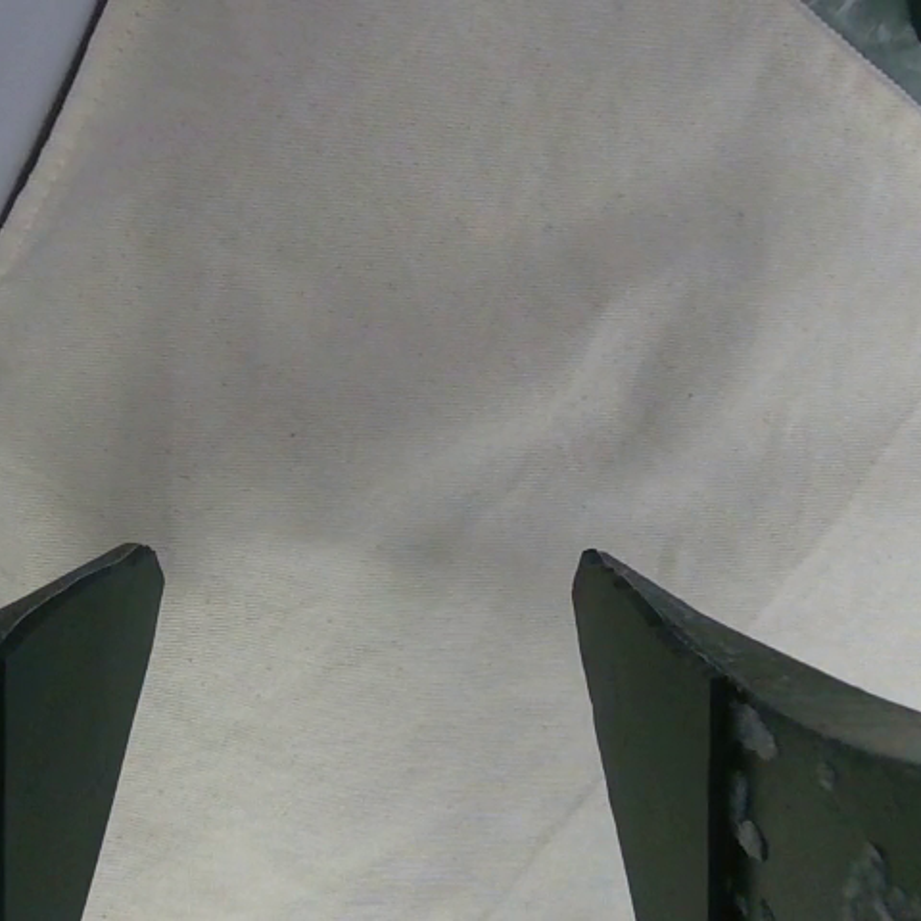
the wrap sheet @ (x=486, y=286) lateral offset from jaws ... Right by 2.3 cm
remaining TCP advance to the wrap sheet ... 4.9 cm
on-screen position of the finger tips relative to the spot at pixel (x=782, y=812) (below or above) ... Above
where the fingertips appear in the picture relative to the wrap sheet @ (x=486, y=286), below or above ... Below
